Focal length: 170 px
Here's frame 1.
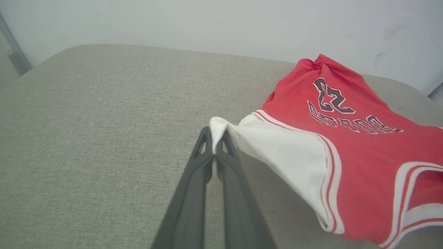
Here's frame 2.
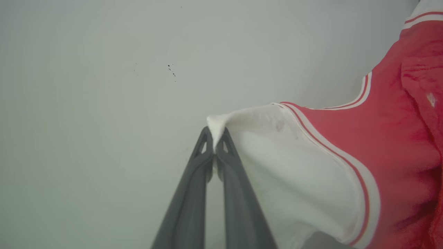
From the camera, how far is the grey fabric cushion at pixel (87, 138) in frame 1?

approximately 215 mm

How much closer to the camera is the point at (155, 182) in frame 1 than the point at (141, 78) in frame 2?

236 mm

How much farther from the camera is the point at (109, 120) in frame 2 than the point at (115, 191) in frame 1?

237 mm

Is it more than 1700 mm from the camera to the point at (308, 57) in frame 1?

no

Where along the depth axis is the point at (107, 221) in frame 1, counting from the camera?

approximately 160 mm

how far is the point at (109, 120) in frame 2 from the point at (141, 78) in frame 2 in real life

approximately 130 mm

